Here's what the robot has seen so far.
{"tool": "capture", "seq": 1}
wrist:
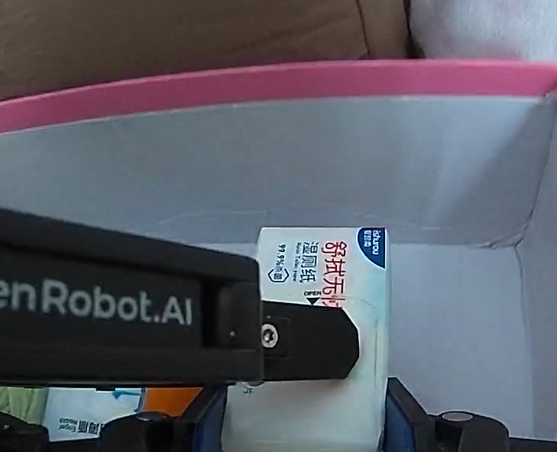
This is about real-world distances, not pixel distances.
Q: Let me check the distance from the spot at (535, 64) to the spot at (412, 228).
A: The distance of the spot at (535, 64) from the spot at (412, 228) is about 10.1cm.
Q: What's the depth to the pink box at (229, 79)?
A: The camera sees the pink box at (229, 79) at a depth of 18.7cm.
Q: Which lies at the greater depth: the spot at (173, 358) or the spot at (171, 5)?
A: Looking at the spot at (173, 358) and the spot at (171, 5), the one further back is the spot at (171, 5).
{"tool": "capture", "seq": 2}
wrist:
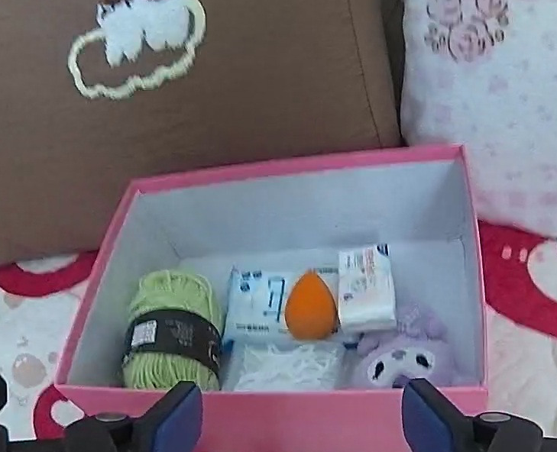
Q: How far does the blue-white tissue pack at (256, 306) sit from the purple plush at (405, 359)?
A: From the purple plush at (405, 359) to the blue-white tissue pack at (256, 306) it is 13.9cm.
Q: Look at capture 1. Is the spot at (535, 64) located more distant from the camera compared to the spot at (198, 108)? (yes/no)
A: No.
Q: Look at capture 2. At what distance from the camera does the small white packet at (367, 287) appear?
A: The estimated depth of the small white packet at (367, 287) from the camera is 42.6cm.
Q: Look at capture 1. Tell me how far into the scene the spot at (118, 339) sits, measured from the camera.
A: From the lens, the spot at (118, 339) is about 6.7cm away.
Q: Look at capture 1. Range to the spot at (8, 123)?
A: The spot at (8, 123) is at a depth of 21.7cm.
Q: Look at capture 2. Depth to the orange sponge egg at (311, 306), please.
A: From the lens, the orange sponge egg at (311, 306) is about 43.1cm away.
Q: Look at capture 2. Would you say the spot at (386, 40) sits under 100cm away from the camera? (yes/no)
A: Yes.
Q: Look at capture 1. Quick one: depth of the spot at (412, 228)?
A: The estimated depth of the spot at (412, 228) from the camera is 24.4cm.
